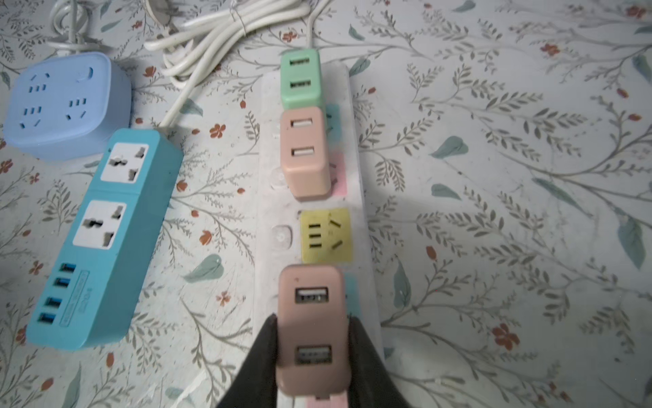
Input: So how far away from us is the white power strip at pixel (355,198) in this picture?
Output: 16.0 cm or so.
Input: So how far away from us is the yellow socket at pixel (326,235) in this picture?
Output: 15.4 cm or so.
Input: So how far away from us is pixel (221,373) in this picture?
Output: 16.1 cm or so.
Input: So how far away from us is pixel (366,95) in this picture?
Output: 22.4 cm or so.
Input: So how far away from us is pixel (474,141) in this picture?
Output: 19.6 cm or so.
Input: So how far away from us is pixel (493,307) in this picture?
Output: 15.6 cm or so.
